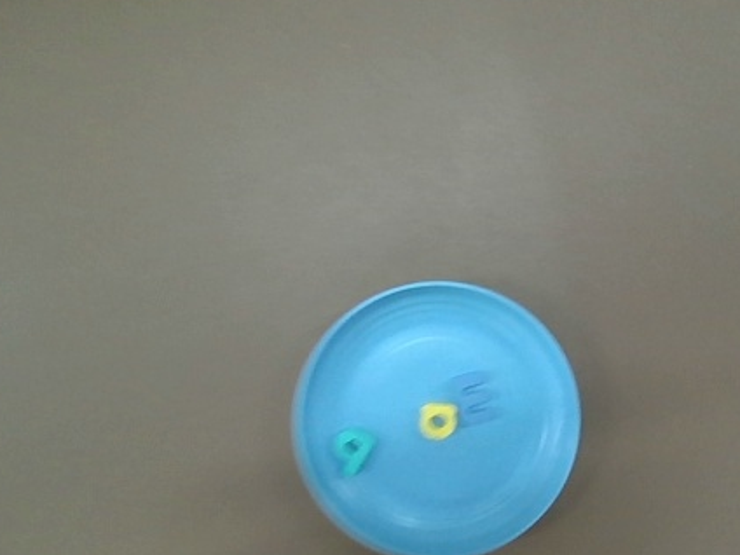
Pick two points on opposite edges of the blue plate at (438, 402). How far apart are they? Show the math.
Actual size ≈ 20.0 cm
Edges: (292, 421), (580, 421)
Apparent size = 580 - 292 = 288 px
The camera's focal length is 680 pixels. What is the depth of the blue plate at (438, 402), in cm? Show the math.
Distance = focal length · actual size / apparent size = 680 · 20.0 / 288 = 47.2 cm
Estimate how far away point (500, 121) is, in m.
0.481
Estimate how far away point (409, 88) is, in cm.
47.7
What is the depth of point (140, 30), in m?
0.467
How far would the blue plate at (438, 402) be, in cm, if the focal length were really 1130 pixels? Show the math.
Distance = focal length · actual size / apparent size = 1130 · 20.0 / 288 = 78.5 cm
